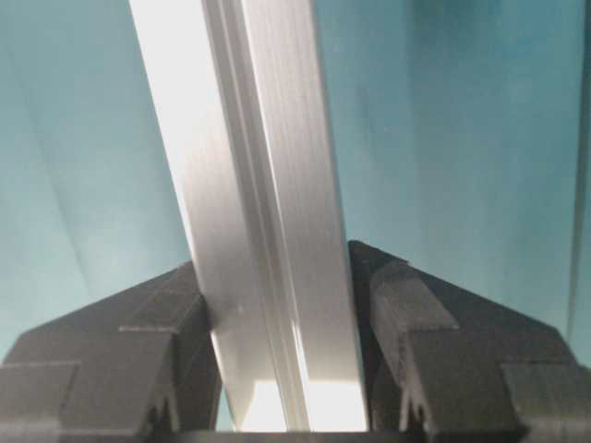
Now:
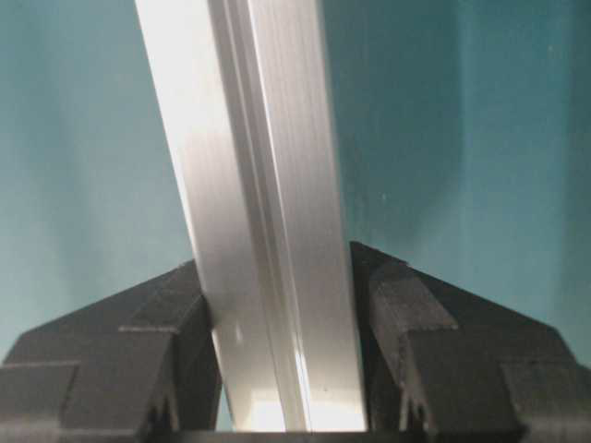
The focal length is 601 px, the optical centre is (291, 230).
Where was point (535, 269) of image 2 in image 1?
[491, 166]
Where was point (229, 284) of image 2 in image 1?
moved
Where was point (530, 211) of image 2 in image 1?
[485, 123]
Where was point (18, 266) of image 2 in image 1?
[130, 169]
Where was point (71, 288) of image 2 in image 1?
[165, 186]
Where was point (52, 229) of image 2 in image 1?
[154, 142]
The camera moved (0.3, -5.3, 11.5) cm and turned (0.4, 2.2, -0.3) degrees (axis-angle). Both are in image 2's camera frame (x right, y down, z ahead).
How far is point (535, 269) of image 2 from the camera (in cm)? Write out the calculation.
In image 1: (491, 166)
Lens distortion: small
Without the rotation = (491, 166) rotated by (-0.4, -2.2, 0.3) degrees = (466, 172)
Parallax in y = 172 - 269 = -97 px
Pixels from centre = 172 - 230 = -58 px
Depth = (focal length · move down - pixels from centre · move ahead) / parallax = (601 · (-5.3) - (-58) · 11.5) / (-97) = (-3185.3 - (-667)) / (-97) = -2518.3 / (-97) = 26.0 cm
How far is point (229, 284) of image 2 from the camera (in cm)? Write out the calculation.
In image 1: it moved, so can't triangulate
Estimated depth ≈ 11.9 cm
